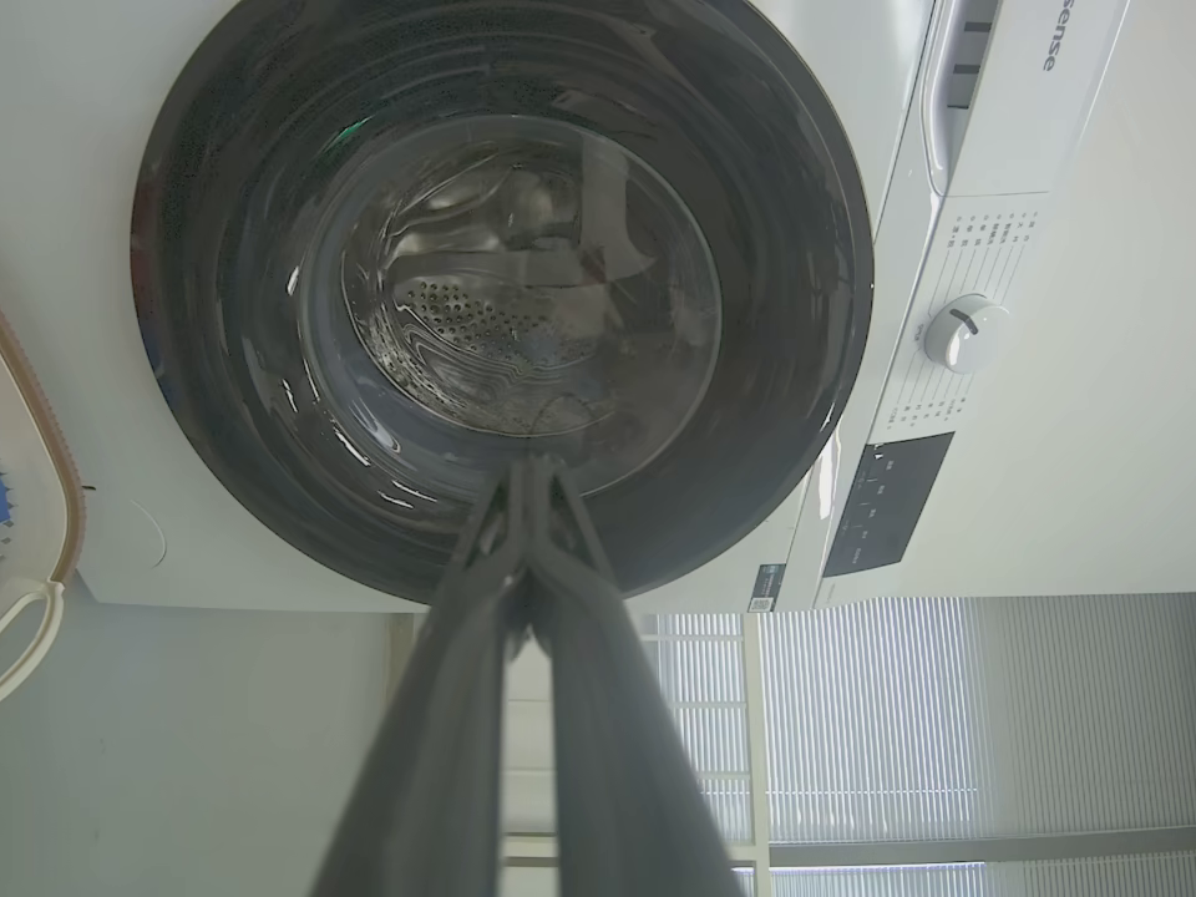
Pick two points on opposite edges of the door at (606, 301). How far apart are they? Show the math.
Physical size ≈ 49.6 cm
Opposite edges: (136, 301), (870, 301)
Apparent size = 870 − 136 = 734 px
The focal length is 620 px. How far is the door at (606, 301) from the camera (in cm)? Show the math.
Distance from the camera = focal length × physical size / apparent size = 620 × 49.6 / 734 = 41.9 cm
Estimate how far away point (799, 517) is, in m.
0.56
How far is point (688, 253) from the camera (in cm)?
44.2
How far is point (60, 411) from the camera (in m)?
0.50
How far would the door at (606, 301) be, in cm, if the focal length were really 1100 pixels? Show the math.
Distance from the camera = focal length × physical size / apparent size = 1100 × 49.6 / 734 = 74.3 cm
